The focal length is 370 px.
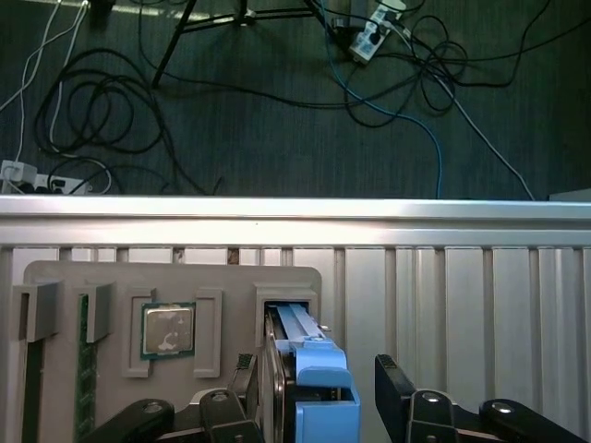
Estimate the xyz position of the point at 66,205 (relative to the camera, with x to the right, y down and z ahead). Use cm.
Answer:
(-16.5, -1.5, 26.1)

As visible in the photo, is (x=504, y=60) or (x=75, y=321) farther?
(x=504, y=60)

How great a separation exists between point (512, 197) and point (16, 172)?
150.4 cm

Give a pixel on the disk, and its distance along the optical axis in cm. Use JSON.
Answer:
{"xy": [318, 392], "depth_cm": 12.2}

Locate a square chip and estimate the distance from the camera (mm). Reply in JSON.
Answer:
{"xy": [167, 329], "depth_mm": 247}

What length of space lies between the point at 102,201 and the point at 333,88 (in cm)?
101.5

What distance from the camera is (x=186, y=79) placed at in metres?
1.110

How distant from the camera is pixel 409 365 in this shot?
0.913 ft

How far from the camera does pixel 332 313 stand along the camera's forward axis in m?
0.275

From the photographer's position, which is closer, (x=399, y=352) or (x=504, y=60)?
(x=399, y=352)

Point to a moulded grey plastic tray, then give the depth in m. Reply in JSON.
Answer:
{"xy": [112, 278], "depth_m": 0.253}

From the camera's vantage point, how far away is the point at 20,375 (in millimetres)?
238

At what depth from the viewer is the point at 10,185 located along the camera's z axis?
100.4cm

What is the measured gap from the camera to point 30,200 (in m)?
0.259

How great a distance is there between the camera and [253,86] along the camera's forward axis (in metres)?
1.127

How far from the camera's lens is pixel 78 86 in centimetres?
108.5

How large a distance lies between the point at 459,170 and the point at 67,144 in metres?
1.210

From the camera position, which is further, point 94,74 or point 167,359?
point 94,74

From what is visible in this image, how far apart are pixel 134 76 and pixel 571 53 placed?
56.40 inches

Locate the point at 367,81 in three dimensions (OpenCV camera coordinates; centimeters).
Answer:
(22.8, -46.3, 116.1)
